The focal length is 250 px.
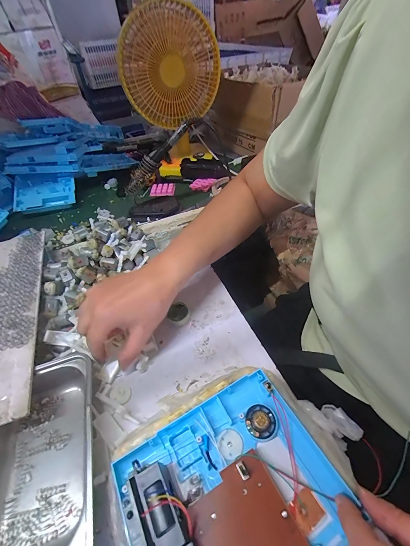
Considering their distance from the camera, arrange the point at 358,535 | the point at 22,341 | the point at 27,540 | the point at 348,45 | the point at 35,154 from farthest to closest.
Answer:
the point at 35,154 > the point at 22,341 > the point at 27,540 > the point at 348,45 > the point at 358,535

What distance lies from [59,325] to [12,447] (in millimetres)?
138

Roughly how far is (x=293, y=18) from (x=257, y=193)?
1.284m

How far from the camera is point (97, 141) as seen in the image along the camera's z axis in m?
0.828

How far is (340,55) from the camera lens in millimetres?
194

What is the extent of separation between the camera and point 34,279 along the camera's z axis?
0.355 metres

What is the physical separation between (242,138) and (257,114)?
0.109 metres

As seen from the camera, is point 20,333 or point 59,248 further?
point 59,248

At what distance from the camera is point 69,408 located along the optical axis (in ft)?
0.935

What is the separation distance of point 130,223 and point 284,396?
0.392m

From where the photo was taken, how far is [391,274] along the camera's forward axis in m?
0.188

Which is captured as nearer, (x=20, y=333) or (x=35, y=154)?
(x=20, y=333)

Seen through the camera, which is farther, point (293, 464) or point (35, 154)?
point (35, 154)

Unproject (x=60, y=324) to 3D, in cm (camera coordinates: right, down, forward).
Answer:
(-20.0, 7.1, 34.0)

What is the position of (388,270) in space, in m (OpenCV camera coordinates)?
(0.142, -0.002, 0.189)

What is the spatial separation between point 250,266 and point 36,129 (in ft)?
2.604

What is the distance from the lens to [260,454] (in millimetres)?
224

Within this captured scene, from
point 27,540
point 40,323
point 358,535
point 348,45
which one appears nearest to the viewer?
point 358,535

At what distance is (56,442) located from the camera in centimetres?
26.2

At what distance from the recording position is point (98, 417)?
26.7 centimetres

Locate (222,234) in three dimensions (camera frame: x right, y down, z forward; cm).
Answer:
(2.5, -5.4, 34.6)

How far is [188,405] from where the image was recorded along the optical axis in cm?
24.4

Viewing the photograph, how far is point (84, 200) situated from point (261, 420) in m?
0.607
